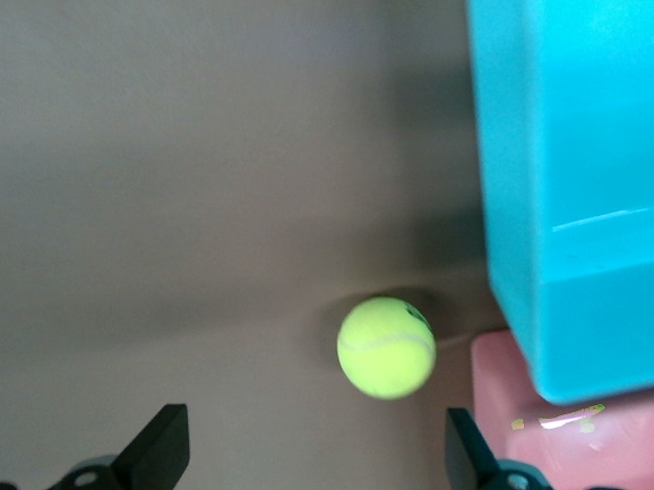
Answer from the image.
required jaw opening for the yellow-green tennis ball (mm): 66
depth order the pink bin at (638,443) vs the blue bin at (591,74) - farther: pink bin
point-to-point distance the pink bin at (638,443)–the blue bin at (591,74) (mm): 347
